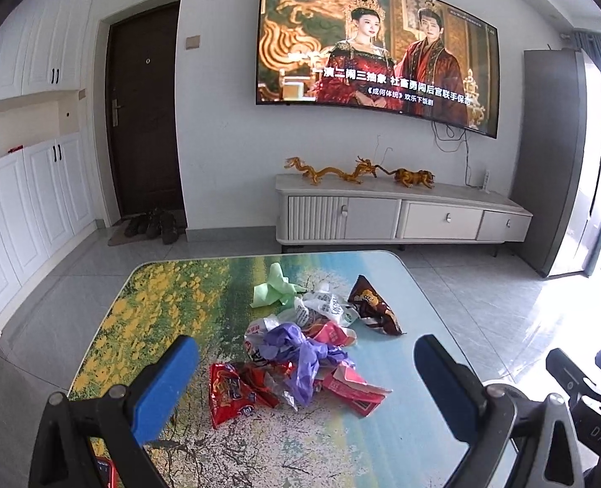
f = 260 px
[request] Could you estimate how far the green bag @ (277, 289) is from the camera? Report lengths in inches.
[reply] Depth: 15.4 inches.
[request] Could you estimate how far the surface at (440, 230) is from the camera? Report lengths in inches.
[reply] Depth: 53.0 inches.
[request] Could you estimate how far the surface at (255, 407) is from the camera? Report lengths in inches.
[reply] Depth: 9.7 inches.
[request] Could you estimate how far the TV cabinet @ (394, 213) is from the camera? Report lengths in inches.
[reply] Depth: 50.2 inches.
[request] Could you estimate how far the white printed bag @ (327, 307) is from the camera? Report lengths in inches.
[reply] Depth: 12.8 inches.
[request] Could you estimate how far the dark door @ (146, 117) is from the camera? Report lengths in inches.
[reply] Depth: 66.5 inches.
